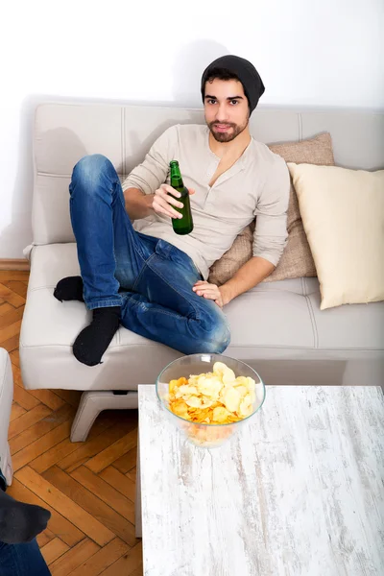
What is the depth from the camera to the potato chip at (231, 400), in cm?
169.3
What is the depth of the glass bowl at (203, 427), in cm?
180.9
